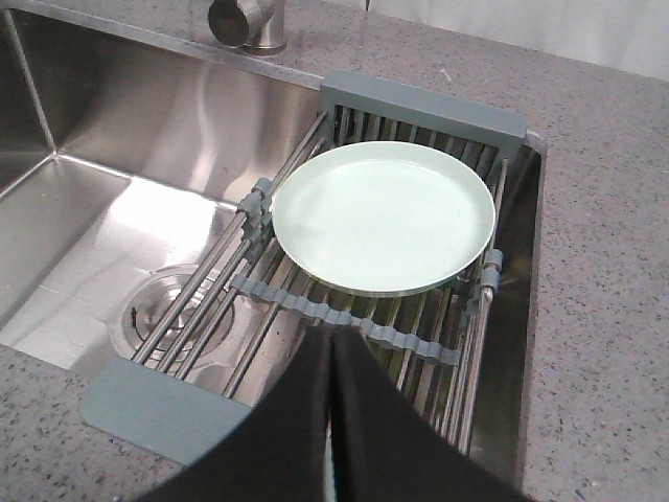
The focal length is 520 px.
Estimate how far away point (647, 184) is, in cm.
40.8
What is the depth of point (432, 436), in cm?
7.5
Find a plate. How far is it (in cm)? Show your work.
Pixel: (379, 219)
Opposite edges: (273, 219), (494, 219)
Size in pixels = 494 - 273 = 221 px
Physical size: about 17.1 cm
Depth = focal length * physical size / size in pixels = 520 * 17.1 / 221 = 40.2 cm
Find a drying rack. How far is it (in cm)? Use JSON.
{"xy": [389, 114], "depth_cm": 47.3}
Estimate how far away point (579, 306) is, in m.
0.312
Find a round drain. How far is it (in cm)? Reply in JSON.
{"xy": [154, 295], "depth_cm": 52.0}
